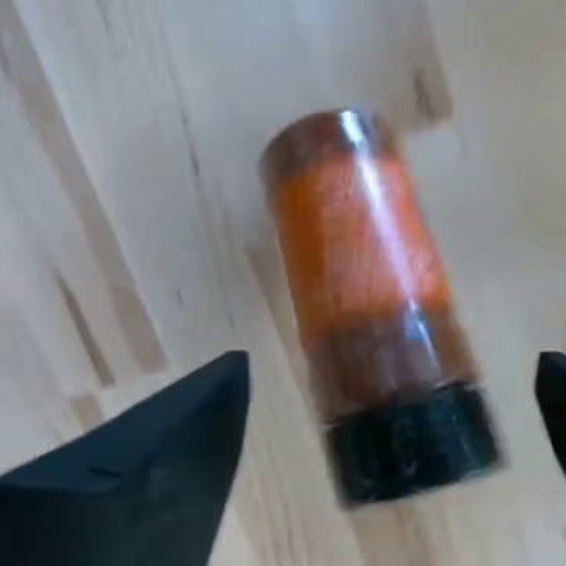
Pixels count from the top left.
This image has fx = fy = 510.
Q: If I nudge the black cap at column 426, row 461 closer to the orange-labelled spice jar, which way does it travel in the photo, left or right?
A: left
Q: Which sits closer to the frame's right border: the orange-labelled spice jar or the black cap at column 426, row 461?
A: the black cap
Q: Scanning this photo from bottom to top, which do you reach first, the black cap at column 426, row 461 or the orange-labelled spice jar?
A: the black cap
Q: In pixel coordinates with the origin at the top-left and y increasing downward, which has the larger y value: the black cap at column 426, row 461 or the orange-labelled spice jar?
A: the black cap
